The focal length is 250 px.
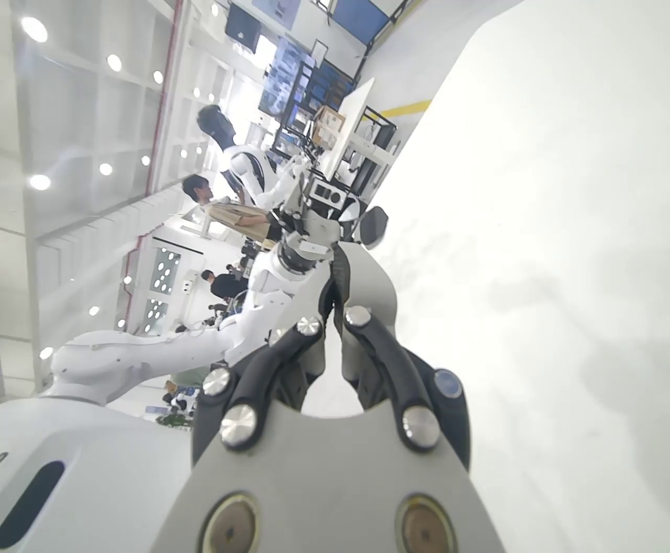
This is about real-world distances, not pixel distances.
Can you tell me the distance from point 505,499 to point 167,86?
6535 millimetres

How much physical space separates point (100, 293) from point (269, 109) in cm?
493.1

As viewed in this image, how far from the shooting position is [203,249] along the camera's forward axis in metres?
5.19

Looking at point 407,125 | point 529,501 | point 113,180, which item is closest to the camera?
point 529,501

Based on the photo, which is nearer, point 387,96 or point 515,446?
point 515,446

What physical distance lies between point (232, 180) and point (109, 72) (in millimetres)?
4341

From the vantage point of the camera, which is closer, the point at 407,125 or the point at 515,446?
the point at 515,446

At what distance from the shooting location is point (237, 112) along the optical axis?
5097mm

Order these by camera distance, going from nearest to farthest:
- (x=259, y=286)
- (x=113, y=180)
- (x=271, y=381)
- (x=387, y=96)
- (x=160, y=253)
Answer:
(x=271, y=381), (x=259, y=286), (x=387, y=96), (x=113, y=180), (x=160, y=253)

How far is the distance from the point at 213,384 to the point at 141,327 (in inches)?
269.81

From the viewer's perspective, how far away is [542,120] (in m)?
0.28

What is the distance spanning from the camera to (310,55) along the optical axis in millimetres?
4286

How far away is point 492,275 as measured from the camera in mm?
267

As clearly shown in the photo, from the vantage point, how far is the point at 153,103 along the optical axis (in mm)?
4530

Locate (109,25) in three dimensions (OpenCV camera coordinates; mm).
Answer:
(-3522, -3630, 3492)

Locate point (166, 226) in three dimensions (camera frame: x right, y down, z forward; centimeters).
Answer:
(-370.3, -81.2, 497.6)

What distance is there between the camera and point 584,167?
222 millimetres

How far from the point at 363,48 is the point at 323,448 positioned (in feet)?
19.53

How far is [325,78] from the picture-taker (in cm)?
422.8

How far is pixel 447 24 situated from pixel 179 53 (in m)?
4.87

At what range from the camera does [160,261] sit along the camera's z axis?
5.01 meters

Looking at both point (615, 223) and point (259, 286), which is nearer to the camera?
point (615, 223)

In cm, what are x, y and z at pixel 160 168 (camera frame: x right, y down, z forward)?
(-377.4, -202.6, 490.1)
